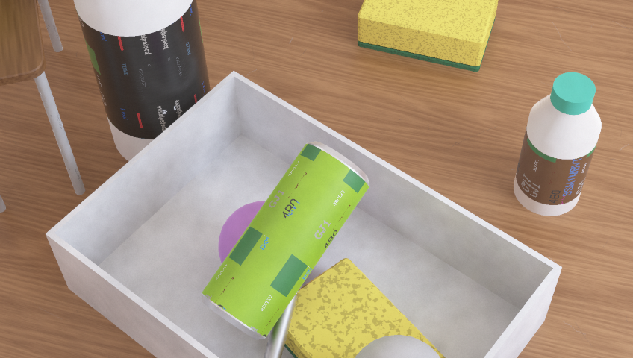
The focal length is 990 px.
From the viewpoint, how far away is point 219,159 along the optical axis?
0.83 meters

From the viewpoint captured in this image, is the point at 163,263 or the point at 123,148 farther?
the point at 123,148

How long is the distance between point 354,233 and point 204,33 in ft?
0.87

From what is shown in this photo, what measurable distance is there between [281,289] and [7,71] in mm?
237

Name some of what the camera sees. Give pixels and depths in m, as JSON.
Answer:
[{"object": "bottle", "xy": [557, 147], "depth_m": 0.725}]

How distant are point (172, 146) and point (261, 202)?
0.300 feet

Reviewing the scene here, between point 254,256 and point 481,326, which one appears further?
point 481,326

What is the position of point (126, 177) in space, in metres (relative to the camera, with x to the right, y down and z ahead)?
(-0.142, -0.001, 0.739)

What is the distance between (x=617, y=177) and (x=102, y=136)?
434mm

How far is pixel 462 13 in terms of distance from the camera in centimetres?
87.9

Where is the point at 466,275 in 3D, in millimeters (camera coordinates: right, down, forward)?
(115, 74, 756)

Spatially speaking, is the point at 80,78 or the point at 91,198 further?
the point at 80,78

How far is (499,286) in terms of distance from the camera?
735 mm

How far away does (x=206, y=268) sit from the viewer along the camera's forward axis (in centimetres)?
76.6

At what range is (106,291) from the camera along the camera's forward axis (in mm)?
695

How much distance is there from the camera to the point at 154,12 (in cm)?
69.4

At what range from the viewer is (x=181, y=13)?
0.71 meters

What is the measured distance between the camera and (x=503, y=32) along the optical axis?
918mm
